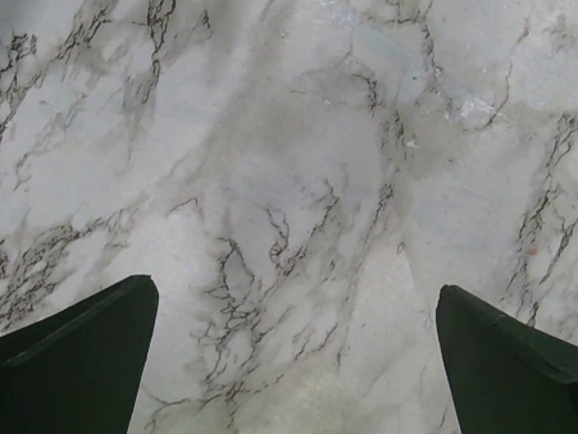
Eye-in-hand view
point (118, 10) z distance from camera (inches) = 9
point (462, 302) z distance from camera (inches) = 5
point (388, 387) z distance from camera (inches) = 10
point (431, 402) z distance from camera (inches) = 10
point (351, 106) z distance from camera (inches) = 10
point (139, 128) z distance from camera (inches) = 10
